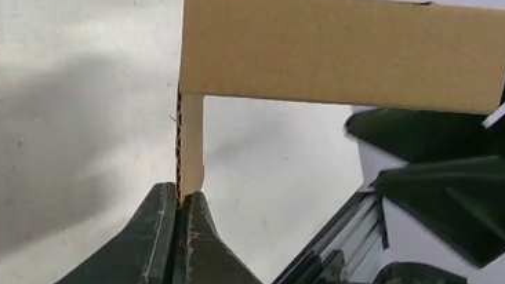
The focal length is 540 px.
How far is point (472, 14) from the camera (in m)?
0.122
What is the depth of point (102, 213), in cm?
33.5
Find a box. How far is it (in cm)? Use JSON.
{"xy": [272, 46], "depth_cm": 12.7}
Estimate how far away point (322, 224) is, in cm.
64.1
